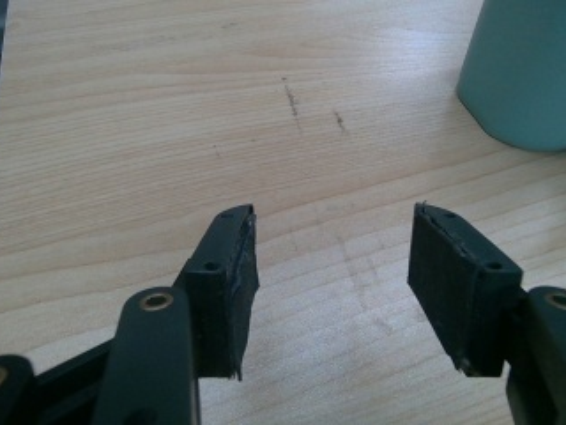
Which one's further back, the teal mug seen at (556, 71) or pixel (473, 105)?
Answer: pixel (473, 105)
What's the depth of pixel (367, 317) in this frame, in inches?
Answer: 5.8 inches
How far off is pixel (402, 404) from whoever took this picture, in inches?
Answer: 5.2 inches
